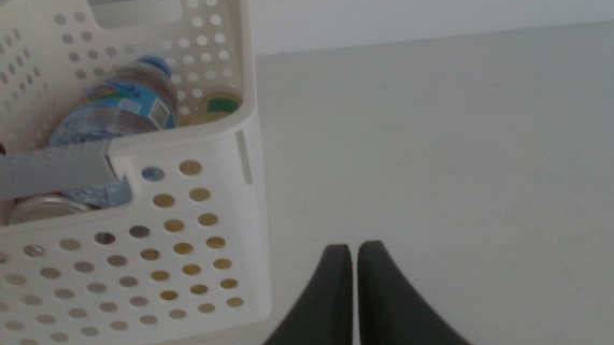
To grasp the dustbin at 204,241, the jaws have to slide left.
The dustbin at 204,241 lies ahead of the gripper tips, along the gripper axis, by 10.9 centimetres.
